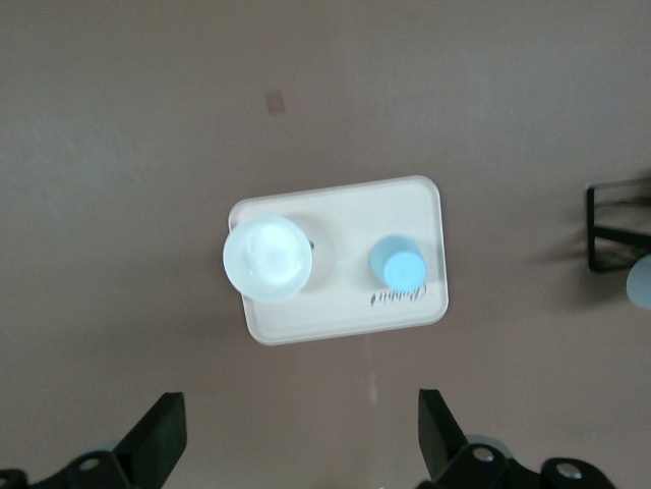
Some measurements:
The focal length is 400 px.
Give the depth of the point at 198,237 relative to the camera. [meters] Round it. Digits only.
Answer:
0.58
Distance of the point at 183,310 from the lens, in meters? Round it. Digits only.
Answer:
0.60
What's the distance between the point at 198,237 and the point at 113,183, in meters? Round it. Digits only.
Answer:
0.14
How far from the camera would you say the point at 1,257 is, in meters? Round it. Digits only.
Answer:
0.58
Give me the range from the camera to the point at 113,183. [meters] Round it. Digits only.
Answer:
0.57
What depth does the camera see the point at 327,367 at, in meters? Round it. Digits only.
Answer:
0.62
